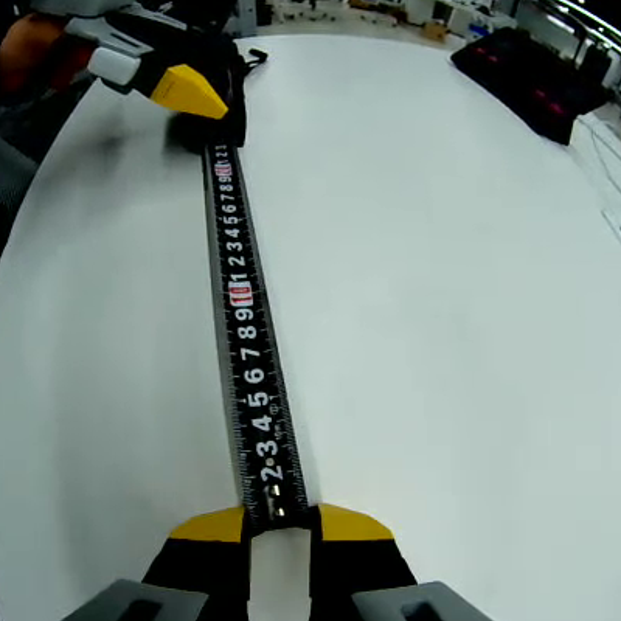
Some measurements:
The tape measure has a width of 2.3 cm.
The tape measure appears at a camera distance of 11.7 cm.
